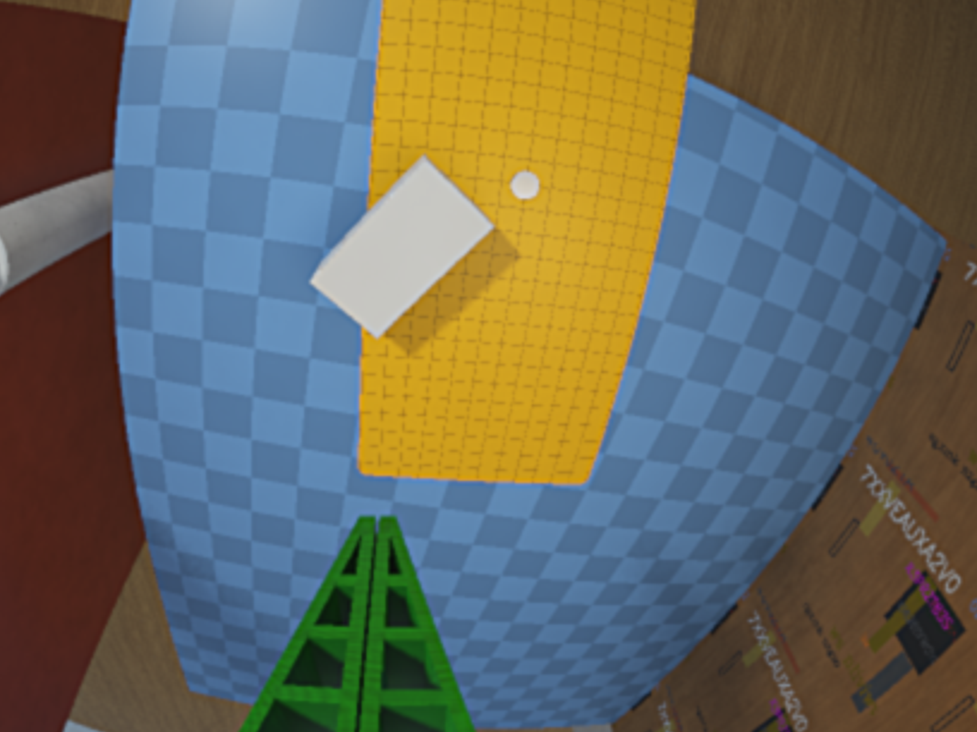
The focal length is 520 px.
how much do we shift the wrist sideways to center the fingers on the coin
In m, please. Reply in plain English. Approximately 0.101 m to the right.
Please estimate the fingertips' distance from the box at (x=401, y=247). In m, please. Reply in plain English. The box is 0.285 m away.
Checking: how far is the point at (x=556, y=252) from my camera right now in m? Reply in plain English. About 0.428 m from the camera.
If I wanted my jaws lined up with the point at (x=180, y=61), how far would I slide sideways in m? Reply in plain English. I'd say 0.186 m to the left.
